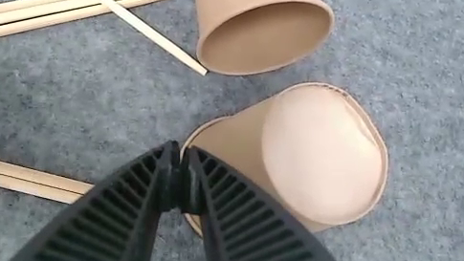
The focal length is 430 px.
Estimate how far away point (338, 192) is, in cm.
15.7
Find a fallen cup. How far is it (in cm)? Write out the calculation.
Location: (311, 156)
Edges: (249, 107), (380, 196)
Apparent size = sqrt((380 - 249)**2 + (196 - 107)**2) = 158 px
True size ~ 6.0 cm
Distance = focal length * true size / apparent size = 430 * 6.0 / 158 = 16.3 cm
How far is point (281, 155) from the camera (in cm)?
15.5
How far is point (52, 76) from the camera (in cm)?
22.9
